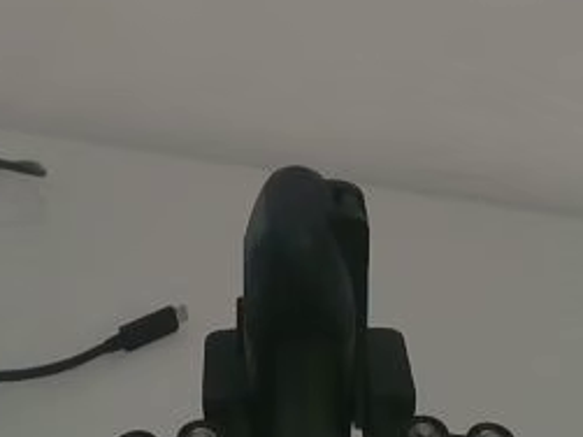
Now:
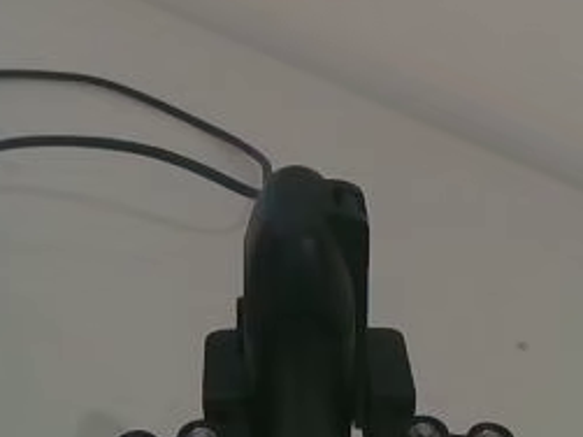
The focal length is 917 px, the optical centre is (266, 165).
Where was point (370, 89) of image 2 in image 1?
[173, 150]
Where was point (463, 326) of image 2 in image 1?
hidden
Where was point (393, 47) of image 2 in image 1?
[182, 105]
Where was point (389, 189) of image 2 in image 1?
[189, 239]
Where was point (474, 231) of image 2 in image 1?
hidden
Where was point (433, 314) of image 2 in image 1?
hidden
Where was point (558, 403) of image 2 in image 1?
hidden
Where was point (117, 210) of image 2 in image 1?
out of view
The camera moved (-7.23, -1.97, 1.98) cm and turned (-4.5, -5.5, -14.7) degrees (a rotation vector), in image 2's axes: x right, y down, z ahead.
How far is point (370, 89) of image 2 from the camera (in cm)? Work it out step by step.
In image 1: (173, 150)
Lens distortion: small
Without the rotation = (173, 150) rotated by (4.5, 5.5, 14.7) degrees = (276, 67)
Disparity in x = 276 - 370 = -94 px
Pixels from centre = 276 - 266 = 10 px
Depth = (focal length * move right - pixels from centre * move ahead) / disparity = (917 * (-7.23) - 10 * 1.98) / (-94) = (-6629.91 - 19.8) / (-94) = -6649.71 / (-94) = 70.7 cm
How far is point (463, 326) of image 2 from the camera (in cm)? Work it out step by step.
In image 1: hidden, so can't triangulate
Estimated depth ~ 46.1 cm
